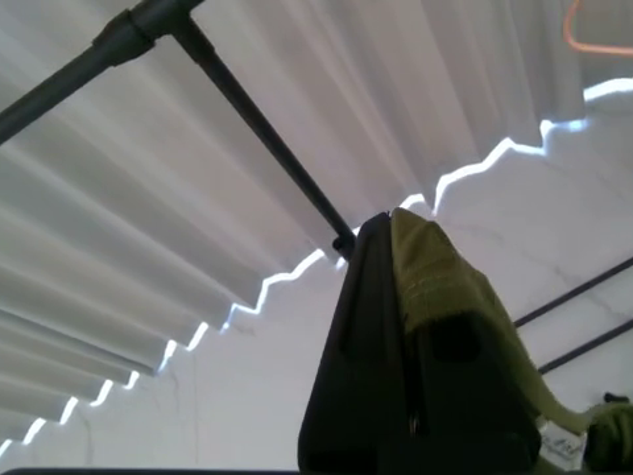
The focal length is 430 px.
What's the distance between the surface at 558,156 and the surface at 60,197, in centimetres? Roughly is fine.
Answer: roughly 153 centimetres
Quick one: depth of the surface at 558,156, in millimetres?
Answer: The depth is 1368 millimetres.
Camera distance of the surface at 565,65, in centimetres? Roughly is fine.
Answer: It's 125 centimetres away.
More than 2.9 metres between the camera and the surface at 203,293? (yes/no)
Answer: No.
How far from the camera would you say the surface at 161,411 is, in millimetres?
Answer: Its depth is about 1674 millimetres.
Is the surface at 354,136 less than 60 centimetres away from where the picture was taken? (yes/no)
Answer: No.
